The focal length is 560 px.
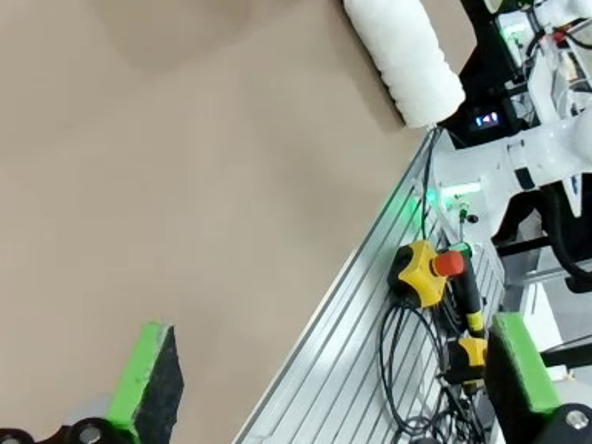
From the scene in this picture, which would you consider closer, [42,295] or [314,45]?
[42,295]

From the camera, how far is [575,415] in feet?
0.333

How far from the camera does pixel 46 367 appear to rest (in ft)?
0.874

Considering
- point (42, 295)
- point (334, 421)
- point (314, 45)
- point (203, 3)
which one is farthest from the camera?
point (334, 421)

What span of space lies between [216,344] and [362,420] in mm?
412

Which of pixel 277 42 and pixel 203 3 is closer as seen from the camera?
pixel 203 3

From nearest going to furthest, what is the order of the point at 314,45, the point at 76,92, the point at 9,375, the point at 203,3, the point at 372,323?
the point at 9,375 → the point at 76,92 → the point at 203,3 → the point at 314,45 → the point at 372,323

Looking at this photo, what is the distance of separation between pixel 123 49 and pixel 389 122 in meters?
0.369

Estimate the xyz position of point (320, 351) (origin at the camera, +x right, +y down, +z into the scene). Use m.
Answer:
(0.029, 0.160, 0.676)

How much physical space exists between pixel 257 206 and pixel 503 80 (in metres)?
1.690

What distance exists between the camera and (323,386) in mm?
665

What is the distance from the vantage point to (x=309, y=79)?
0.530 metres

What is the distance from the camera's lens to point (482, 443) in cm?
89.9

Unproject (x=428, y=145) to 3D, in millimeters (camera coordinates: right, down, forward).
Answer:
(259, -149, 1064)

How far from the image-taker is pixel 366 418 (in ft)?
2.341

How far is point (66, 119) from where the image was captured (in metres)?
0.311

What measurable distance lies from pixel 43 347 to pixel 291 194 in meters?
0.251

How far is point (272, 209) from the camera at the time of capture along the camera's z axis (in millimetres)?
441

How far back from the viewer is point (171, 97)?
1.249 ft

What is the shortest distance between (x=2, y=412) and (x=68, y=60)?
0.209 meters

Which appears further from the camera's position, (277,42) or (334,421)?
(334,421)

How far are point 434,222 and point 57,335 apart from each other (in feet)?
2.693

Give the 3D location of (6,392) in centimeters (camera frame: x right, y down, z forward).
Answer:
(-14.4, 8.7, 24.5)
